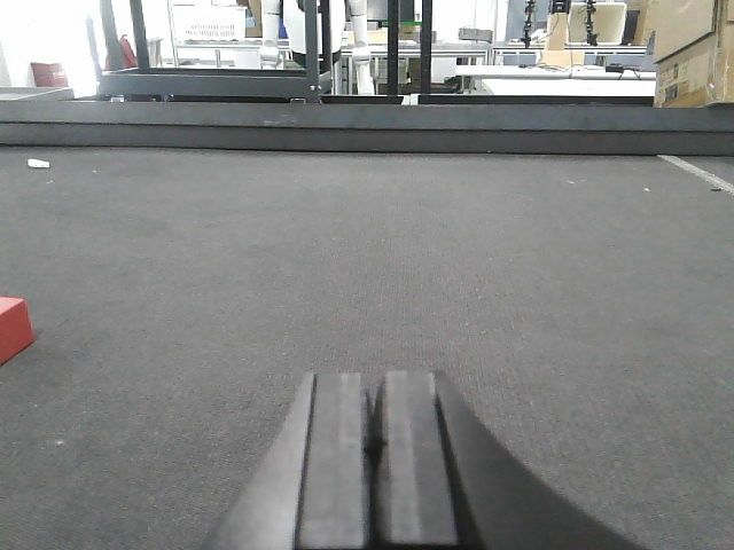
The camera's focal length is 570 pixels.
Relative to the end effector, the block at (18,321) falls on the left.
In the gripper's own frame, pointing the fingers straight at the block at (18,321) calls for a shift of 24 cm left and 12 cm down.
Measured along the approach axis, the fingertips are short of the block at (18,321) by 26 cm.
